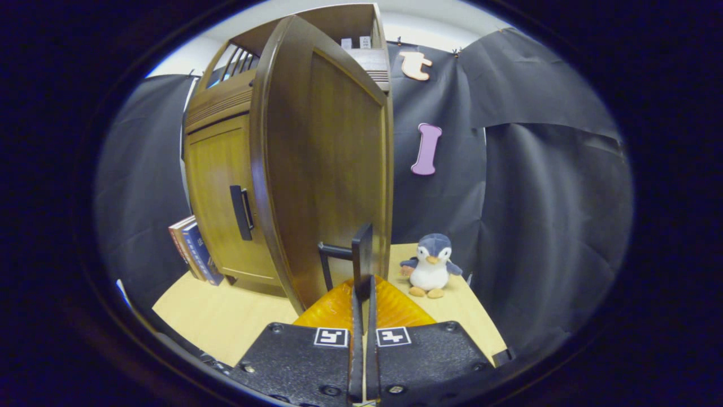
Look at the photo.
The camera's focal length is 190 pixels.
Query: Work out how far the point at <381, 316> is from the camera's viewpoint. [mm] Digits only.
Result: 81
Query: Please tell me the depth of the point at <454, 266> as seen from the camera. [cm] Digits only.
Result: 46.7
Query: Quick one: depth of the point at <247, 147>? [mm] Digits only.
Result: 312
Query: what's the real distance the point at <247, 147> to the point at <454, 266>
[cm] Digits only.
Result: 65.0
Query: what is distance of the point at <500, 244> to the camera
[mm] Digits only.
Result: 666
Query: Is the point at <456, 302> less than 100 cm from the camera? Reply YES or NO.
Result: YES
